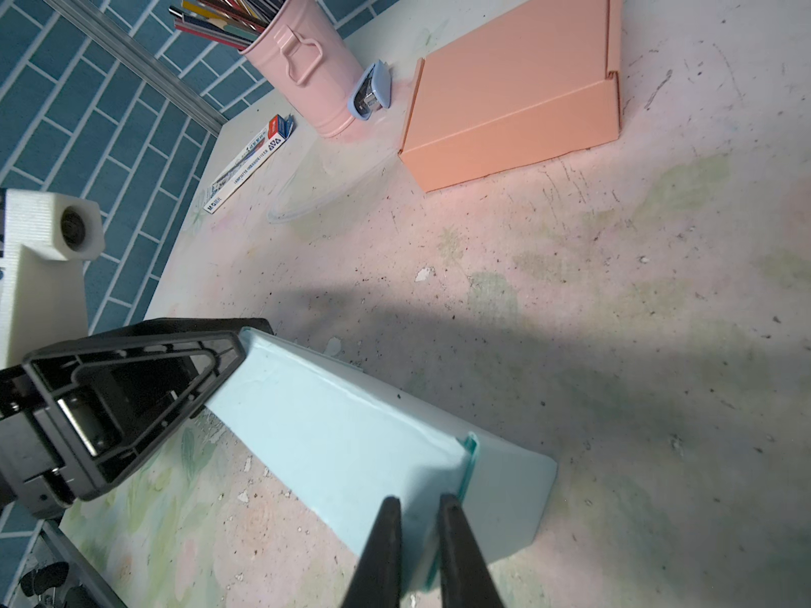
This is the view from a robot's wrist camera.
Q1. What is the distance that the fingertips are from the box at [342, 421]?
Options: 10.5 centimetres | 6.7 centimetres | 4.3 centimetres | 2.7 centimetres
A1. 4.3 centimetres

